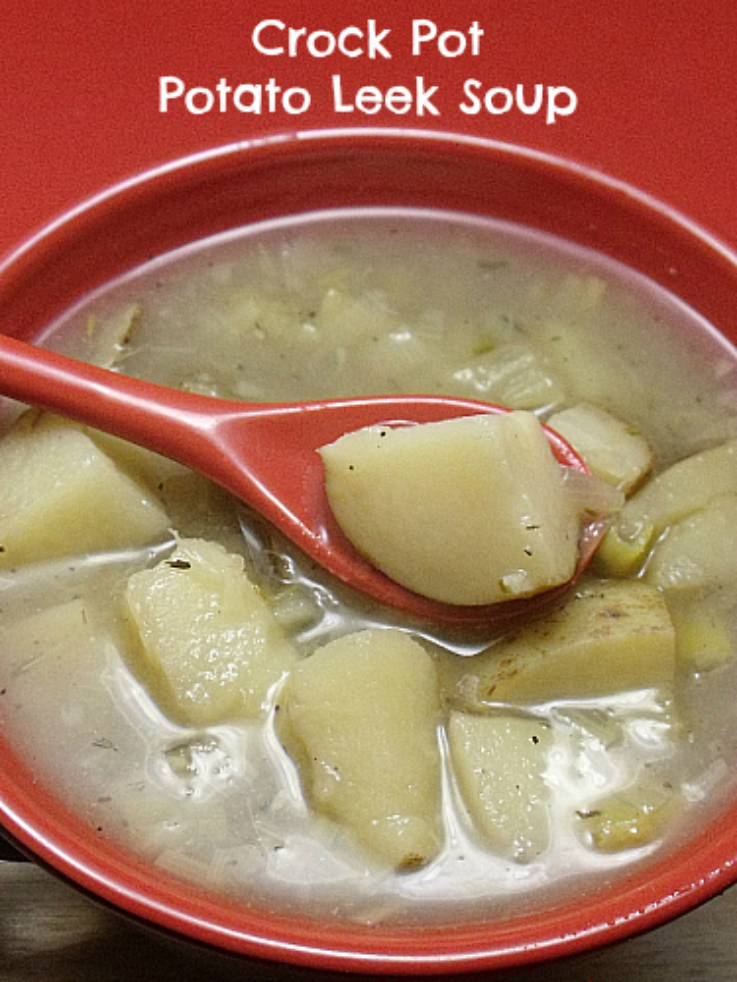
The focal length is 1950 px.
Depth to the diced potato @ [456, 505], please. 27.7 cm from the camera.
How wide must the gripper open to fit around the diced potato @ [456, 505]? I'd estimate 2.7 cm.
